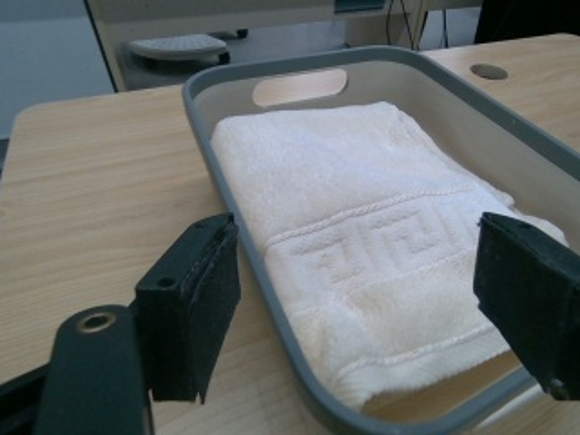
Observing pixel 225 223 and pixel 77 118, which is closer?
pixel 225 223

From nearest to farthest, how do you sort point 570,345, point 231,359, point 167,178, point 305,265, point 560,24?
point 570,345
point 305,265
point 231,359
point 167,178
point 560,24

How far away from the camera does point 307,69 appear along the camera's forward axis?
1.025ft

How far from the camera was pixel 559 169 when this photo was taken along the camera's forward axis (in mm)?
220

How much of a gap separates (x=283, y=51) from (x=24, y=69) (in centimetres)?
113.5

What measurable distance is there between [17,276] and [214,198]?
13.9 cm

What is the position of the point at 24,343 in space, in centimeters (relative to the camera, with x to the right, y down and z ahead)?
(-15.0, 7.1, 23.2)

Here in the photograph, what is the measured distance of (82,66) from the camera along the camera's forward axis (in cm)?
125.5

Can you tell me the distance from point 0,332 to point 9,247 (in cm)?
7.2

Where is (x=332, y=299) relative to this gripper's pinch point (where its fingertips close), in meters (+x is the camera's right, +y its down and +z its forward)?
(0.003, 0.032, 0.075)

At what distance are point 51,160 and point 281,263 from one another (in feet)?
0.881

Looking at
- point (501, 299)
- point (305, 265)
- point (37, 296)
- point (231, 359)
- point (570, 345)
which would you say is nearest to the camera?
point (570, 345)

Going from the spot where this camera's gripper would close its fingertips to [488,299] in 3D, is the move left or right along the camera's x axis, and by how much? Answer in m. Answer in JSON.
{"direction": "right", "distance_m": 0.031}

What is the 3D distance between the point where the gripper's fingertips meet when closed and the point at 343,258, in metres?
0.093

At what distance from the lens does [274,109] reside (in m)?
0.322

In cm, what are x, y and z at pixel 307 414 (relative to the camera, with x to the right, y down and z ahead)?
(0.9, 10.0, 20.0)

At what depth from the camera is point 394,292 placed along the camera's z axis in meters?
0.191

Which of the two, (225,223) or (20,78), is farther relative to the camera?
(20,78)

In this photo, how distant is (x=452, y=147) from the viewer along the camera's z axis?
29.9 cm

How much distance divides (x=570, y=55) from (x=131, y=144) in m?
0.608

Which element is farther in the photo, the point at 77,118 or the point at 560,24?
the point at 560,24

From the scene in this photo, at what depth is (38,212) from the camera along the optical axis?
0.309 metres

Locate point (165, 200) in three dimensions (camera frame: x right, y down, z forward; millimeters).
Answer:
(-97, -14, 319)

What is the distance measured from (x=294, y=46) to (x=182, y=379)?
7.024ft

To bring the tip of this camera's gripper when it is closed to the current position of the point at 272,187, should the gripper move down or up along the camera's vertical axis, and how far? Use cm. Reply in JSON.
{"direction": "up", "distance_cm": 2.5}

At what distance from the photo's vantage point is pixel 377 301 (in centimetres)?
18.6

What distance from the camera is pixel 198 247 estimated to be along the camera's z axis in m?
0.082
